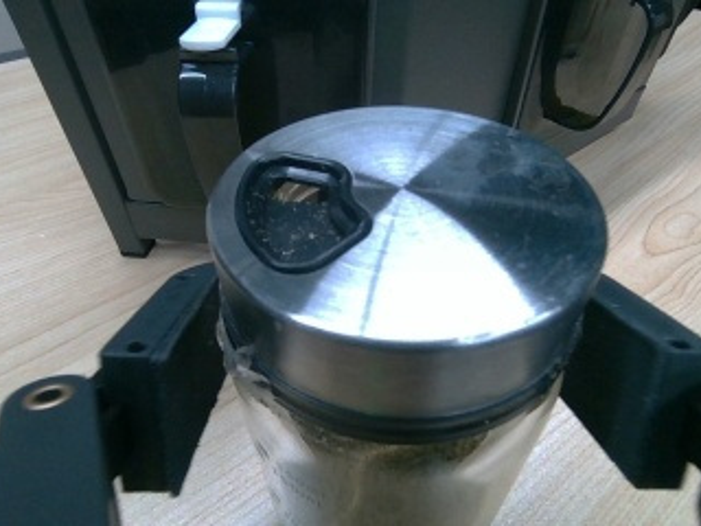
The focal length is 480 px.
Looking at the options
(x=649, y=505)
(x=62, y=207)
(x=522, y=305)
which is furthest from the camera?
(x=62, y=207)

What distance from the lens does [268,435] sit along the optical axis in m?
0.075

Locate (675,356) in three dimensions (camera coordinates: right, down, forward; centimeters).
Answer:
(4.7, 1.3, 7.0)

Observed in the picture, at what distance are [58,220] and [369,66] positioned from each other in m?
0.189

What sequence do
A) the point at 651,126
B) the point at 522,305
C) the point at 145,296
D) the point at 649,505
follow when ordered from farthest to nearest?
the point at 651,126, the point at 145,296, the point at 649,505, the point at 522,305

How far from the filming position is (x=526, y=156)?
81 mm

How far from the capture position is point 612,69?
21.7 cm

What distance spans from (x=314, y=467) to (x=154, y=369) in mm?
28

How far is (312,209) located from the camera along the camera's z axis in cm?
7.2

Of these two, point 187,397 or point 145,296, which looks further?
point 145,296

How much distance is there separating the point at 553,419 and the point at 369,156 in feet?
0.421

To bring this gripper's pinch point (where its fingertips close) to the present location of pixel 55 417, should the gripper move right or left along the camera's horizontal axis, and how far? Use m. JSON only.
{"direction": "left", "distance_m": 0.043}

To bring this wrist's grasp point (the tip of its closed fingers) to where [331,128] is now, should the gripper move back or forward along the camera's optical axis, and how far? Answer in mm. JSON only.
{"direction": "back", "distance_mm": 27}

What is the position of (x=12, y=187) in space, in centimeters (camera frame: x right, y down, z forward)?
(-19.5, -4.4, 26.6)

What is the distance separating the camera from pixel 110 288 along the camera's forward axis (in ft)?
0.680

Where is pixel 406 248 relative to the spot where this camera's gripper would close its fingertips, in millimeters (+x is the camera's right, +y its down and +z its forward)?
(2, -10, -48)

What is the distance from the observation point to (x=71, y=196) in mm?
259

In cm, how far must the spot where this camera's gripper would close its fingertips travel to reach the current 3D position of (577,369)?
4.6

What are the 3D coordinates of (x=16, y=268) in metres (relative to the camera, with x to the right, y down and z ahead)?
(-0.157, 0.003, 0.216)

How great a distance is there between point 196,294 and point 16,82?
1.341ft

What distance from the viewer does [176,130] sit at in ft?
0.572

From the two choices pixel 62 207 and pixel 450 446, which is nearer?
pixel 450 446

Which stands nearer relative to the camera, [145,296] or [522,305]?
[522,305]

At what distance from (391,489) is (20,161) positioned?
31.8 cm

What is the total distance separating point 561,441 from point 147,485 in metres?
0.135

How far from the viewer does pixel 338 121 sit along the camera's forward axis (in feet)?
0.291

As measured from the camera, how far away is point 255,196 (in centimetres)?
7.3
